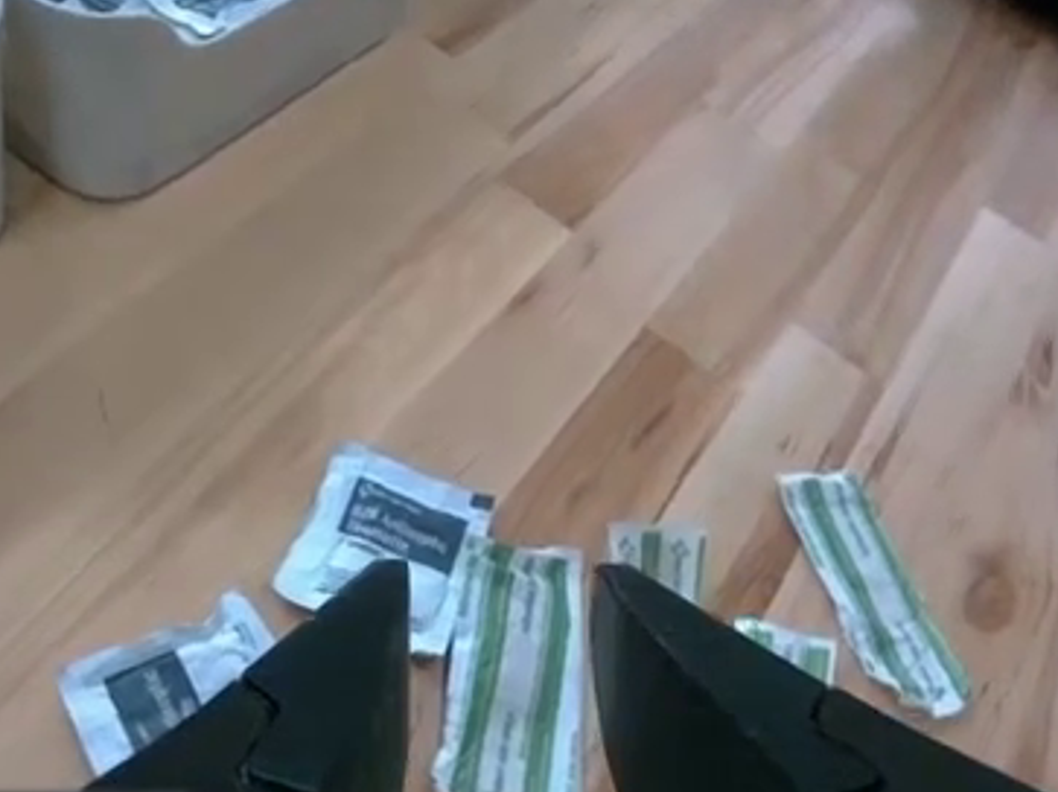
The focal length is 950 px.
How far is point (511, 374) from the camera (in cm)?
32.5
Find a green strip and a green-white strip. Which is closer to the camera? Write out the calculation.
Green strip: at (488, 653), depth ≈ 26.9 cm
Green-white strip: at (896, 639), depth ≈ 30.7 cm
Depths: 26.9 < 30.7
Closer: green strip
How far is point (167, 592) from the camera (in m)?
0.26
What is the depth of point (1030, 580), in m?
0.33
